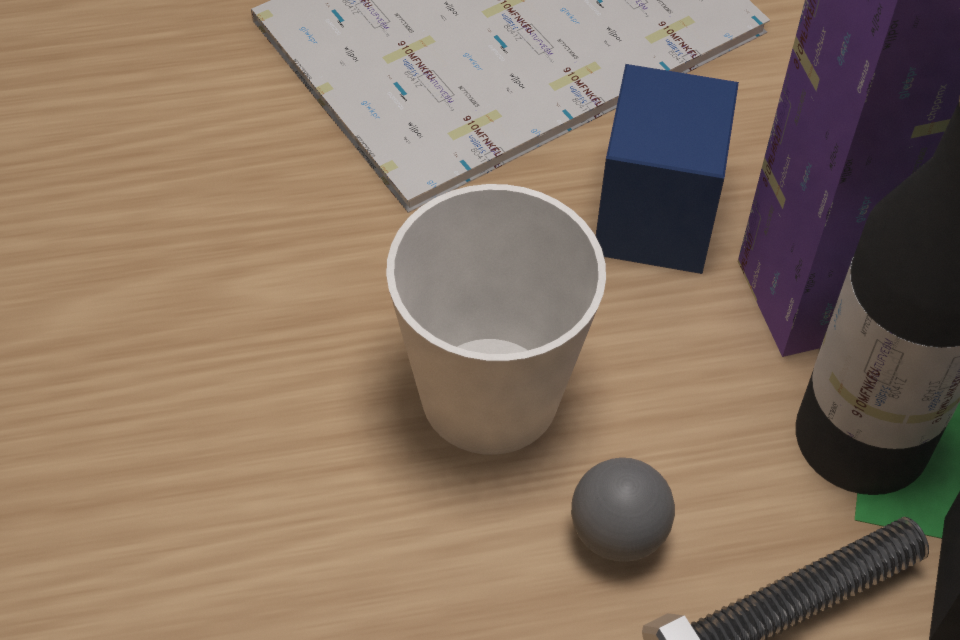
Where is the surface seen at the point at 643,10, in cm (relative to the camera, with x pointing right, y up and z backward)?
(8.6, 16.4, -83.9)

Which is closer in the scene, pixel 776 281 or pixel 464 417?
pixel 464 417

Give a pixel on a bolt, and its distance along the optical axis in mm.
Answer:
[804, 589], 634 mm

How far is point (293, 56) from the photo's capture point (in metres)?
0.815

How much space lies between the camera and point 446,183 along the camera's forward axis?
77.4 centimetres

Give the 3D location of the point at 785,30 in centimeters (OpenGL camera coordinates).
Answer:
(16.3, 15.4, -84.7)

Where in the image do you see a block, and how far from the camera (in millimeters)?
(665,167), 696 millimeters

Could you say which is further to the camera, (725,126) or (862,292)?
(725,126)

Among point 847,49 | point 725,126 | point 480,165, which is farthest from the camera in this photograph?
point 480,165

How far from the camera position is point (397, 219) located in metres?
0.768

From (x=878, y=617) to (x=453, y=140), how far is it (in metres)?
0.305

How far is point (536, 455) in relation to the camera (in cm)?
69.5

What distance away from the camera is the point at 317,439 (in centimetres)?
69.7

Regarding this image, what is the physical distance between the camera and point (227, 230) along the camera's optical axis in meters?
0.762

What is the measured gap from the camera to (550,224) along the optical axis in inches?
26.05

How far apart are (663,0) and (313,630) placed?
39.2 cm

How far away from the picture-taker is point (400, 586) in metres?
0.658

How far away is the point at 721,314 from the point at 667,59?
154 mm

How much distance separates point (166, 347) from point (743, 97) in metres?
0.321
